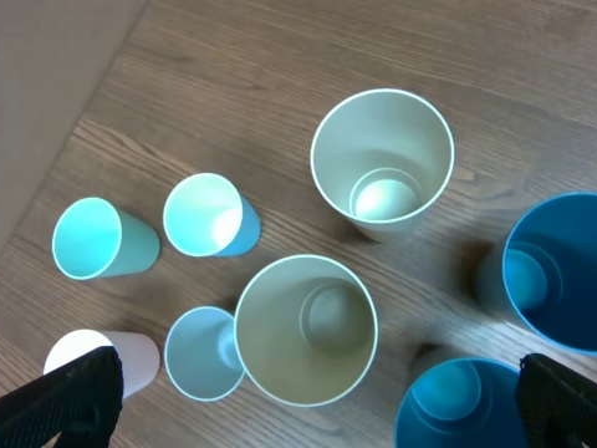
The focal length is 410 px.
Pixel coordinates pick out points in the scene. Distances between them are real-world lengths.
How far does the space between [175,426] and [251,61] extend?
41.5 centimetres

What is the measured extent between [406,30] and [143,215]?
36.7 centimetres

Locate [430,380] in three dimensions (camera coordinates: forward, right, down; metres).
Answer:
(0.356, 0.119, 0.141)

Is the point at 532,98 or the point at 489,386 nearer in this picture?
the point at 489,386

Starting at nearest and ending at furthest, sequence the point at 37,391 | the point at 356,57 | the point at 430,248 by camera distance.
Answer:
the point at 37,391
the point at 430,248
the point at 356,57

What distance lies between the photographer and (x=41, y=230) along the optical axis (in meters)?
0.51

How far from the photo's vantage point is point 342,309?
1.332ft

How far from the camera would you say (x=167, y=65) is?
1.689ft

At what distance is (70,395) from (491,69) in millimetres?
461

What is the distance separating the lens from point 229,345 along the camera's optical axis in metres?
0.42

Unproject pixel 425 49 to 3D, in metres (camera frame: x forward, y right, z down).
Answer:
(0.436, 0.141, -0.193)

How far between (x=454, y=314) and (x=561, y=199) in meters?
0.18

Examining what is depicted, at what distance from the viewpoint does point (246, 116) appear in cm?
47.4

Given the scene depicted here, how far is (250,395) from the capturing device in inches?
16.27

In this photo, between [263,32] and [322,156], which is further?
[263,32]

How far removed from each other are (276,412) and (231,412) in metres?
0.05

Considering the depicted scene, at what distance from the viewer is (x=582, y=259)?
28.0cm

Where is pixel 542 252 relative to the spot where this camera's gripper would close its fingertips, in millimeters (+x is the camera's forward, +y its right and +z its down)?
(228, 199, -11)

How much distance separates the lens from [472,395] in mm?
345

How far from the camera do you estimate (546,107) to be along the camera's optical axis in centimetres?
39.2

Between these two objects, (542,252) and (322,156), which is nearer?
(322,156)

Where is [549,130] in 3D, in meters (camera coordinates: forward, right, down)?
(0.388, 0.251, -0.094)

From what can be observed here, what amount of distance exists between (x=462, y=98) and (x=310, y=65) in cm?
17.4

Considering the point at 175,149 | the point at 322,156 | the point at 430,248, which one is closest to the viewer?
the point at 322,156

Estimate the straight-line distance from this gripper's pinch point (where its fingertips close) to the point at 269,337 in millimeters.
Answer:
204

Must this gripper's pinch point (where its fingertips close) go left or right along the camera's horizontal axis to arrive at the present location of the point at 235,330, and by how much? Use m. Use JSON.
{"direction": "left", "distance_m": 0.043}

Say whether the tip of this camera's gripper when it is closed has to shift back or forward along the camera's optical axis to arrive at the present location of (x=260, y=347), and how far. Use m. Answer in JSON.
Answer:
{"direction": "forward", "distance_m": 0.176}
